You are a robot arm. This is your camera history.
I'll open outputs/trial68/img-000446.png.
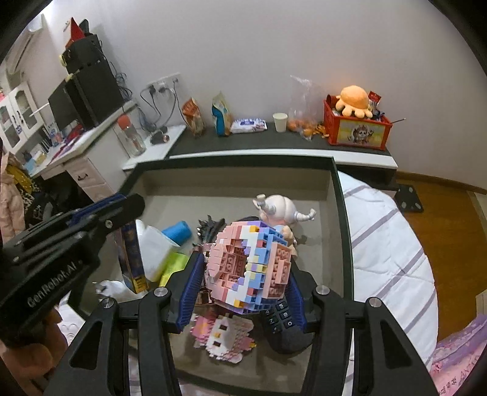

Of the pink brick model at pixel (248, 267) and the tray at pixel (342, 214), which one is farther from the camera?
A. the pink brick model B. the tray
B. the tray
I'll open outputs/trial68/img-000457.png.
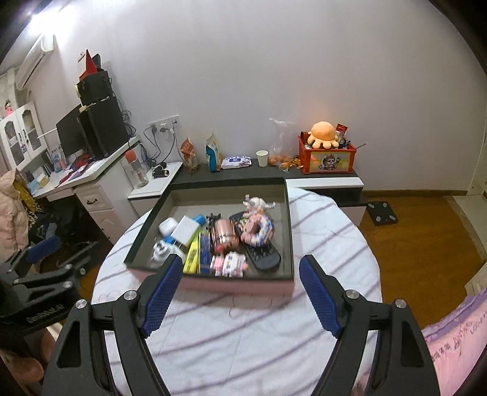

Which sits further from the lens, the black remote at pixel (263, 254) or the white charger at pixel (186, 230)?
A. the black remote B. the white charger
B. the white charger
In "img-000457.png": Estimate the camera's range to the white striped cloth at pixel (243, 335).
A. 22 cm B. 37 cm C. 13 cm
A. 22 cm
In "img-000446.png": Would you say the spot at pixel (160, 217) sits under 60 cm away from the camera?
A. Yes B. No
A. Yes
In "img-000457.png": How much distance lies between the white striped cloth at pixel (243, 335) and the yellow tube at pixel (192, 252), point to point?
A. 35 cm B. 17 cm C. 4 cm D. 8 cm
B. 17 cm
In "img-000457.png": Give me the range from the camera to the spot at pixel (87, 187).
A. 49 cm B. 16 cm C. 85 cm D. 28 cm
C. 85 cm
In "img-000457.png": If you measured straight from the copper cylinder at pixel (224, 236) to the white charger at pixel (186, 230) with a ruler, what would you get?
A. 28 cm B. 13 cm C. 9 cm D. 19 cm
C. 9 cm
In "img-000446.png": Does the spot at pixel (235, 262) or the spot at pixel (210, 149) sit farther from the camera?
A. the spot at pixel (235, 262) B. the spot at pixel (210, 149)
B. the spot at pixel (210, 149)
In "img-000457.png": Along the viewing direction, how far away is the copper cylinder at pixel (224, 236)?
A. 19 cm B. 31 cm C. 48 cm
B. 31 cm
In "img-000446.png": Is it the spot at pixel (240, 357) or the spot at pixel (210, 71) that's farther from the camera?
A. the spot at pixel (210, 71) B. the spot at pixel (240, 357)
A. the spot at pixel (210, 71)
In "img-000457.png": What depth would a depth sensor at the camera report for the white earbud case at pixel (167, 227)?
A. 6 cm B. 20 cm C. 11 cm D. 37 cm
D. 37 cm
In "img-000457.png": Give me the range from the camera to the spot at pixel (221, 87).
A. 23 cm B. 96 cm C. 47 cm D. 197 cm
B. 96 cm
